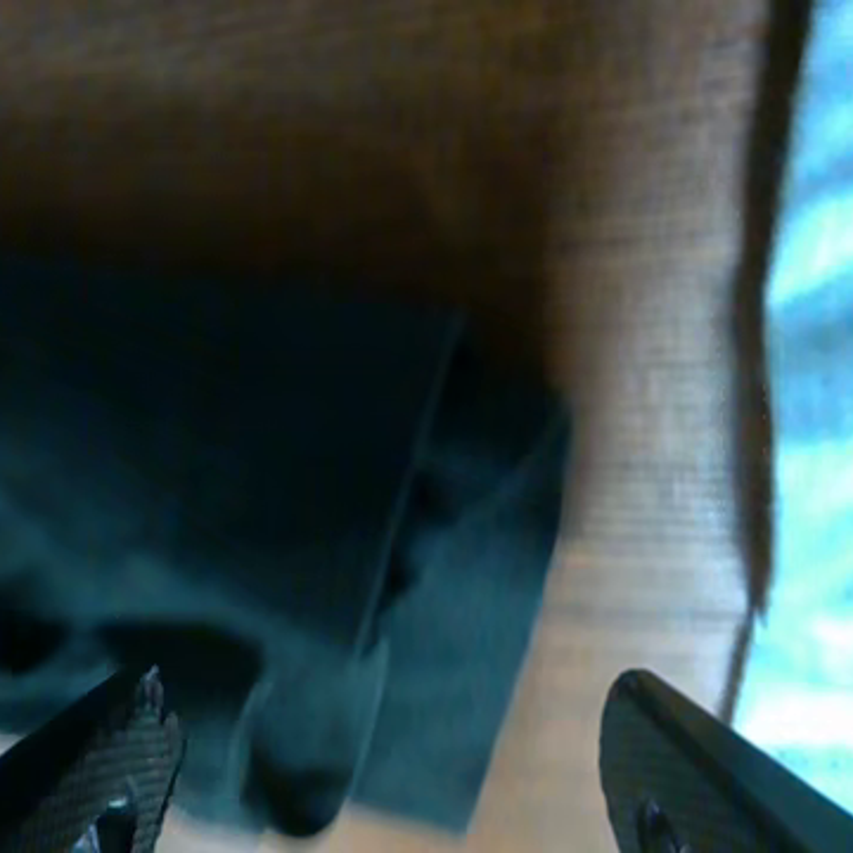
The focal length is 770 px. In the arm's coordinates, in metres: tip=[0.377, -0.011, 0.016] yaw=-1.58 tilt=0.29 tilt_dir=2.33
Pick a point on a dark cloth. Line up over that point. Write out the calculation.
Dark cloth: at (20, 472)
Where the gripper would land: (411, 593)
Error right in the picture ≈ -0.054 m
Error up in the picture ≈ 0.018 m
Picture right, in the arm's axes = (cos(yaw), sin(yaw)) = (cos(-1.58), sin(-1.58)) = (-0.009, -1.000)
Picture up, in the arm's axes = (-sin(yaw), cos(yaw)) = (1.000, -0.009)
Move = error right * picture right + error up * picture up = -0.054 * (-0.009, -1.000) + 0.018 * (1.000, -0.009) = (0.018, 0.054) m
Goal = tip + move = (0.377, -0.011) + (0.018, 0.054) = (0.395, 0.043) m
Length of the move = sqrt(0.018^2 + 0.054^2) = 0.057 m
Already lined up (within 0.02 m)? 0.057 >= 0.02, so no
